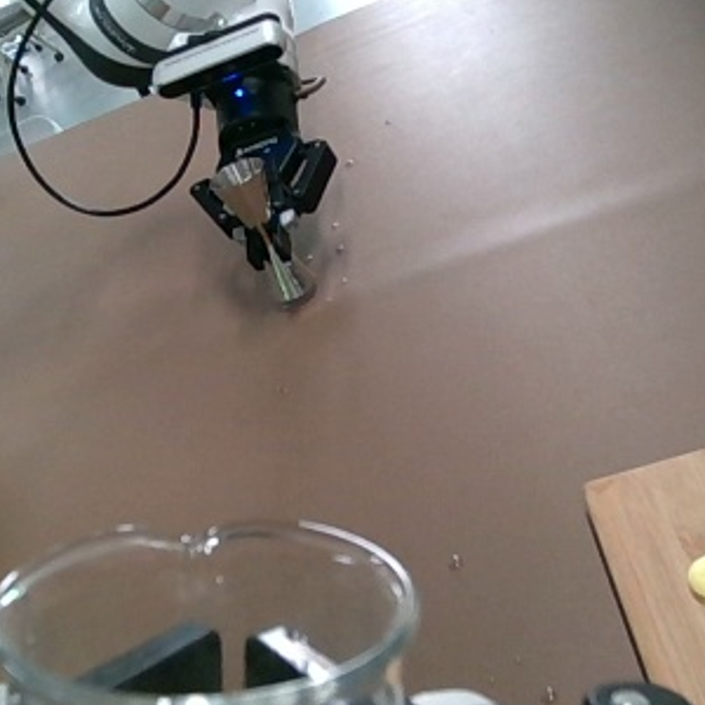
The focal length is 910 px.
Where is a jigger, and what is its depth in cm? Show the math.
Position in the image: (254, 215)
Endpoints: (232, 164), (293, 304)
Apparent span = √((293 − 232)² + (304 − 164)²) = 153 px
True span ≈ 13.0 cm
Distance = focal length × true span / apparent span = 910 × 13.0 / 153 = 77.3 cm
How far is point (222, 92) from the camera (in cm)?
78.2
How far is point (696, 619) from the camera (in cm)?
39.8
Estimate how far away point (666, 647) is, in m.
0.394
